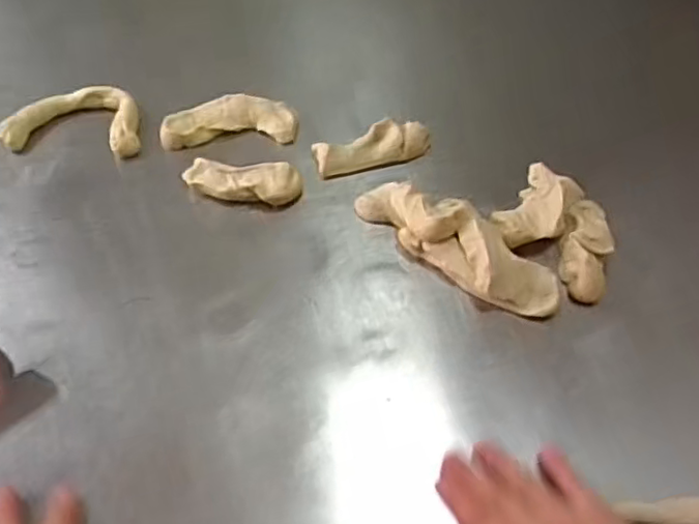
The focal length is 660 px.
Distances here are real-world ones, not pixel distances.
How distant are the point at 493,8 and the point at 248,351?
2012 mm

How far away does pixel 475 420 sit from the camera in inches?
21.29

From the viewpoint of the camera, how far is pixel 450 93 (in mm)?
2641

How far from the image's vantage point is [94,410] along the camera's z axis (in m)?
0.546

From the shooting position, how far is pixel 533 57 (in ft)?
7.642

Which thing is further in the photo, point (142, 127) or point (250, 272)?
point (142, 127)

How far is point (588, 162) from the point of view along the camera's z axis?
2426mm

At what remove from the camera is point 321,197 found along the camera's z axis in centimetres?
69.2

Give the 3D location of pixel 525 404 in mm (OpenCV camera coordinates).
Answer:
(147, 119, 555)

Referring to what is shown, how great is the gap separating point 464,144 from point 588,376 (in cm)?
231.8

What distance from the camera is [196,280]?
62.7cm

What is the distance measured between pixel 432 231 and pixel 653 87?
1.701 m

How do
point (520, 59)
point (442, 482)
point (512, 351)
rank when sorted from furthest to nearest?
point (520, 59) > point (512, 351) > point (442, 482)

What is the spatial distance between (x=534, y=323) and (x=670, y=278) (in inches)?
5.65

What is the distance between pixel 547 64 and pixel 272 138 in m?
1.833

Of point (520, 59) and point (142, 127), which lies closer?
point (142, 127)

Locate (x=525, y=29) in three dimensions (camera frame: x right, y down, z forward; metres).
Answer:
(0.596, -0.787, 2.248)

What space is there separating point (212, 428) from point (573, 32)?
6.515ft

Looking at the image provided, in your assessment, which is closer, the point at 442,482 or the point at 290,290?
the point at 442,482

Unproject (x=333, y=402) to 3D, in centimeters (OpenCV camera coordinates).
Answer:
(-1.3, 11.7, 55.3)

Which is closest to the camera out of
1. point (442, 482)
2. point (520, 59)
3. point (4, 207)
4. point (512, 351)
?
point (442, 482)

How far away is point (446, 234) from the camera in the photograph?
0.614 metres

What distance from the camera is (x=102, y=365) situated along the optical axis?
1.878 feet
